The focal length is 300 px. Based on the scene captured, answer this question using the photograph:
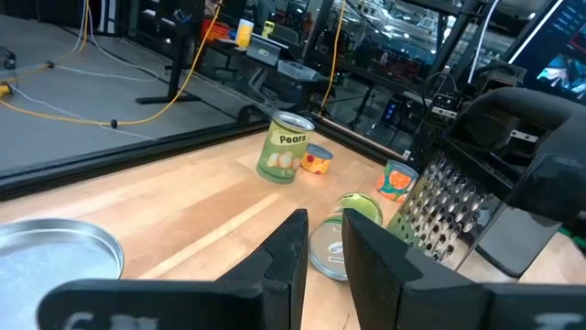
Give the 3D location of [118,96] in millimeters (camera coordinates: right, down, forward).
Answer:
(-1519, -610, 2521)

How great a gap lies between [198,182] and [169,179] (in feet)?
0.116

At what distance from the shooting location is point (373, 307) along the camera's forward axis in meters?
0.073

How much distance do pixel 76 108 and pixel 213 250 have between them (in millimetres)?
2382

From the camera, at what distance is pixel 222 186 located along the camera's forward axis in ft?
1.335

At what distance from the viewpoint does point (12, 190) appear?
0.271 meters

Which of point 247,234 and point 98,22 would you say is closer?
point 247,234

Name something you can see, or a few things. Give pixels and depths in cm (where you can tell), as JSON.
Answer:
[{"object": "small orange-label can", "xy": [318, 159], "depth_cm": 54.3}, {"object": "fallen green can", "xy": [341, 240]}]

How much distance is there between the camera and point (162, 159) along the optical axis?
412 mm

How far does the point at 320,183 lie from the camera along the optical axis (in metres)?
0.525

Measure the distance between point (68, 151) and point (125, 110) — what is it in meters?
0.786

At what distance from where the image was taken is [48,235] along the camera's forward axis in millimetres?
150

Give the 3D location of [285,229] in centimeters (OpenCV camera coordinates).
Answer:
(-0.3, 1.8, 8.6)

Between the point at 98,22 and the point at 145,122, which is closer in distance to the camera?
the point at 145,122

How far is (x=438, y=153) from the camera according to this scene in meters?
0.292

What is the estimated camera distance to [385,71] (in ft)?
10.478

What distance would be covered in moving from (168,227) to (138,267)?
2.23 inches

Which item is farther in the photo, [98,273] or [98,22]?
[98,22]
